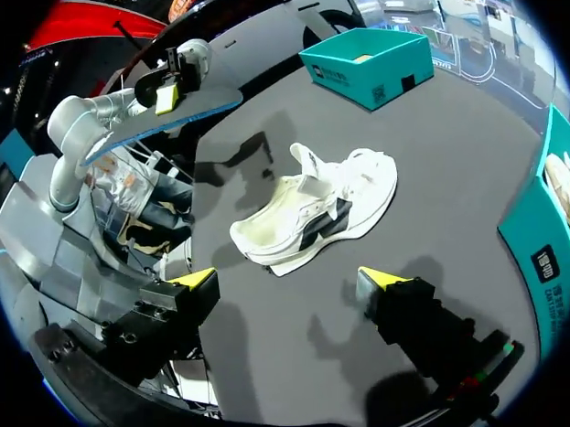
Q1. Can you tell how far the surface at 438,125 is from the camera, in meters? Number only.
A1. 0.295

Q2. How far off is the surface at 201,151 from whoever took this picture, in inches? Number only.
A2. 32.3

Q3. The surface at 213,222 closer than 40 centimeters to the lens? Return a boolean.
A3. False

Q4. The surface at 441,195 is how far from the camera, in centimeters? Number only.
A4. 24.9

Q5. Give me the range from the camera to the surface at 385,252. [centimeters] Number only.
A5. 26.7

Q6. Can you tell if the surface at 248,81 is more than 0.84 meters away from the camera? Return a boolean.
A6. True

